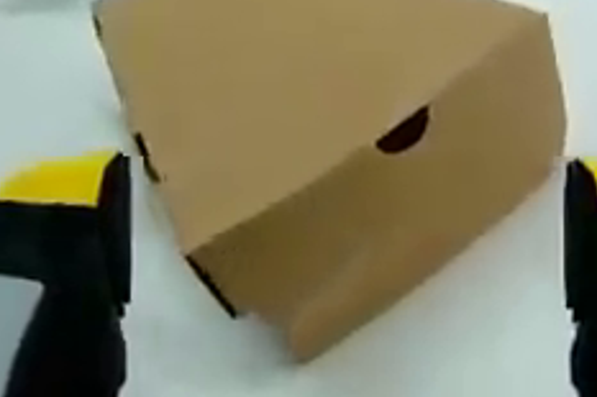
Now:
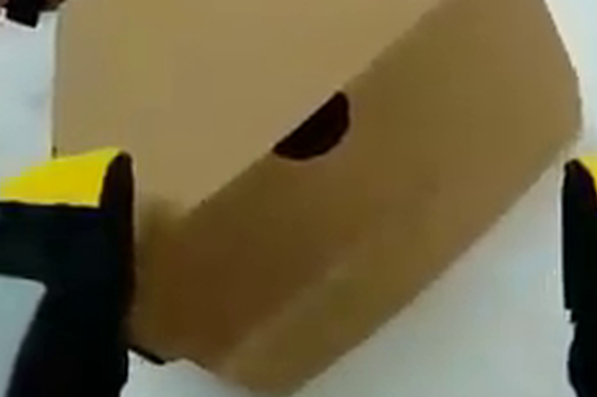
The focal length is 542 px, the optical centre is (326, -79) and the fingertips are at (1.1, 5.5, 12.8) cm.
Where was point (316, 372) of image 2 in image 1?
[333, 344]
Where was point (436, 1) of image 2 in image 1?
[474, 61]
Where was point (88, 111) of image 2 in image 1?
[150, 106]
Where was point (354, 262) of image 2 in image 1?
[374, 256]
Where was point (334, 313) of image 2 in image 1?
[352, 297]
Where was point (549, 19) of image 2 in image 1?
[559, 88]
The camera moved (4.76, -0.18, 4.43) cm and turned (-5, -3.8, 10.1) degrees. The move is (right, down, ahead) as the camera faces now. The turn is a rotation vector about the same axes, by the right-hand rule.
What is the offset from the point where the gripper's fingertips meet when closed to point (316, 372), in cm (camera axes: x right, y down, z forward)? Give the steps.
Match in image 1: (333, 344)
Lens distortion: too large to triangulate
Depth by eye ≈ 13.5 cm
Right of the camera ≈ -0.4 cm
Down from the camera ≈ 15.2 cm
From the fingertips = (right, down, depth) - fingertips = (-0.4, 15.2, 13.5) - (1.1, 5.5, 12.8) = (-1.5, 9.7, 0.7) cm
If I closed now, would that point be between the fingertips? no
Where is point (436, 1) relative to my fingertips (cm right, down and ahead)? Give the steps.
Match in image 1: (474, 61)
Lens distortion: too large to triangulate
Depth by eye ≈ 13.6 cm
Right of the camera = (x - centre x) * depth / focal length = (436 - 326) * 13.6 / 542 = 2.8 cm
Down from the camera = (y - centre y) * depth / focal length = (1 - (-79)) * 13.6 / 542 = 2.0 cm
From the fingertips = (right, down, depth) - fingertips = (2.8, 2.0, 13.6) - (1.1, 5.5, 12.8) = (1.7, -3.5, 0.8) cm
If I closed now, would that point be between the fingertips? no
